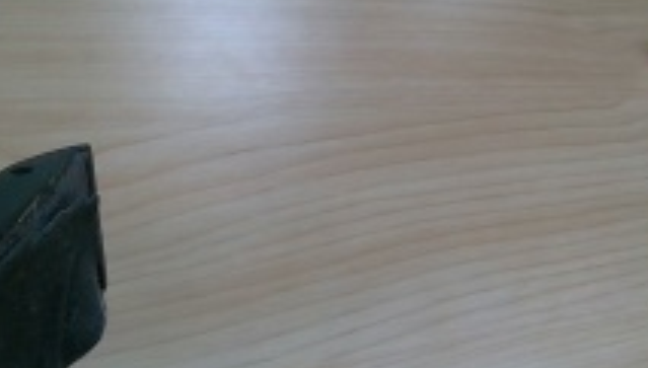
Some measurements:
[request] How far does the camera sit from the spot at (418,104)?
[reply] Approximately 0.239 m
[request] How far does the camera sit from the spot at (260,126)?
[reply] Approximately 0.213 m
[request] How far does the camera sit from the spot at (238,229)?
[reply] Approximately 0.182 m
